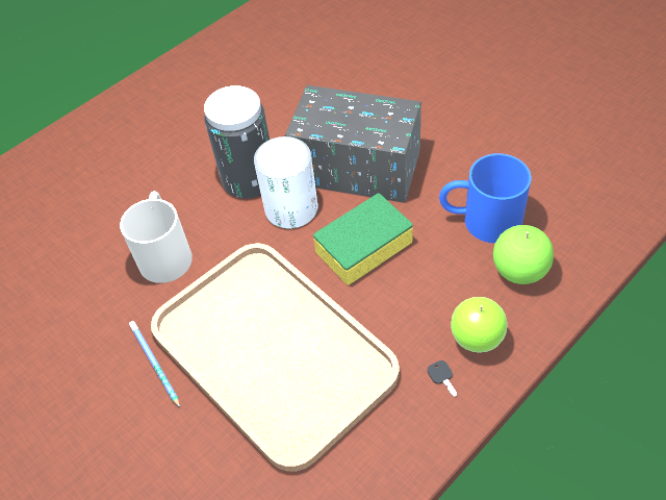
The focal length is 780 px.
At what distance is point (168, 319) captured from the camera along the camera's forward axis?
1.001 m

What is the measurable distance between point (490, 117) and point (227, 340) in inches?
20.77

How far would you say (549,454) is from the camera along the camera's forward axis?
1617mm

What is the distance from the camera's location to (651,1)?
1.323 metres

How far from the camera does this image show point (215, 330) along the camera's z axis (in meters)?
0.986

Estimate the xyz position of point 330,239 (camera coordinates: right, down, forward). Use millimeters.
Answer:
(-3, -14, 1013)

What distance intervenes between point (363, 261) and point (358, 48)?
0.461 m

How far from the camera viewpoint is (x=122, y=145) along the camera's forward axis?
1199 mm

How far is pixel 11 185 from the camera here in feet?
3.819

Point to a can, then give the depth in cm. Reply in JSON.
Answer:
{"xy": [286, 181], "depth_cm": 99.8}

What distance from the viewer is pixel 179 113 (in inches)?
48.56

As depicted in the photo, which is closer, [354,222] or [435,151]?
[354,222]

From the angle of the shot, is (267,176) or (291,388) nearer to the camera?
(291,388)

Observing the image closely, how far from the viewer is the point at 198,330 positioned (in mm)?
988

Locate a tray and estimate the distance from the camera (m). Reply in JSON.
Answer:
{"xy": [276, 354], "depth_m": 0.959}

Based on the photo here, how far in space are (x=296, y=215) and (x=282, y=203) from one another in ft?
0.099

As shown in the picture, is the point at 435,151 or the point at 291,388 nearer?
the point at 291,388

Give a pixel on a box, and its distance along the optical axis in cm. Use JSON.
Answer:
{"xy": [359, 141], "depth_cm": 103.2}

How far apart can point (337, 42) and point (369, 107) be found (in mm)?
291

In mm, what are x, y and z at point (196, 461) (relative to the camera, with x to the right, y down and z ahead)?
(-154, 238, 888)

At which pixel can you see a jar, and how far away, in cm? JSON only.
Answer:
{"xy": [236, 136], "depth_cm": 101.4}
